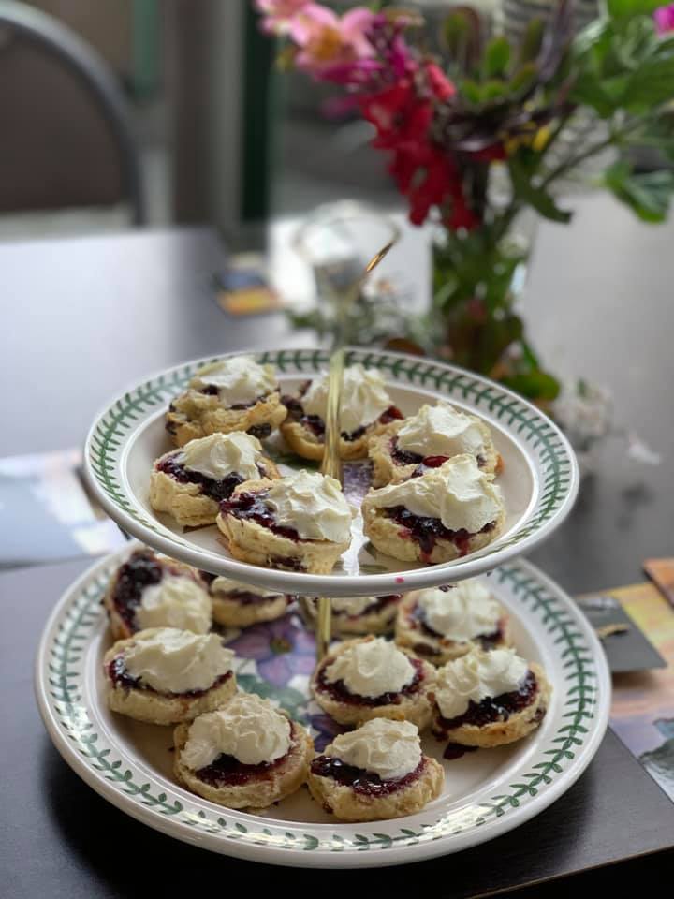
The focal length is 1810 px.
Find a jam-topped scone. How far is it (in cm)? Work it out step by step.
Position in the image: (242, 754)
Edges: (175, 755), (313, 753)
Size in pixels = √((313 - 175)² + (755 - 753)²) = 138 px
Actual size ≈ 6.2 cm
Distance from the camera = focal length × actual size / size in pixels = 1810 × 6.2 / 138 = 81.3 cm
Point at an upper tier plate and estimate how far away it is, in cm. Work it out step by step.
Position in the image: (358, 567)
Edges: (89, 469), (576, 473)
Size in pixels = √((576 - 89)² + (473 - 469)²) = 487 px
Actual size ≈ 21.8 cm
Distance from the camera = focal length × actual size / size in pixels = 1810 × 21.8 / 487 = 81.0 cm
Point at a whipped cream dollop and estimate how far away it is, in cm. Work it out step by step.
Position in the image: (446, 495)
Edges: (369, 493), (502, 497)
Size in pixels = √((502 - 369)² + (497 - 493)²) = 133 px
Actual size ≈ 5.7 cm
Distance from the camera = focal length × actual size / size in pixels = 1810 × 5.7 / 133 = 77.6 cm
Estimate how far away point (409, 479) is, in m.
0.794
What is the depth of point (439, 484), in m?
0.784
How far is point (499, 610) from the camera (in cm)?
93.0
